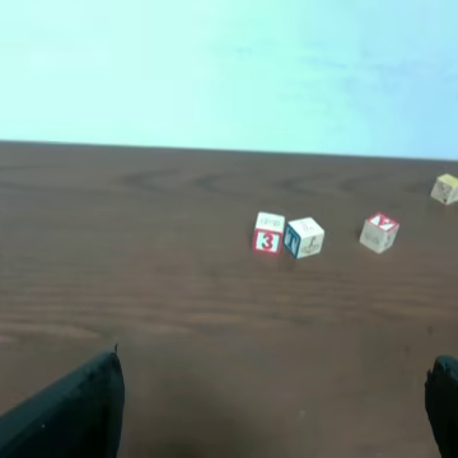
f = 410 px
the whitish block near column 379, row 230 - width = 0.037 m
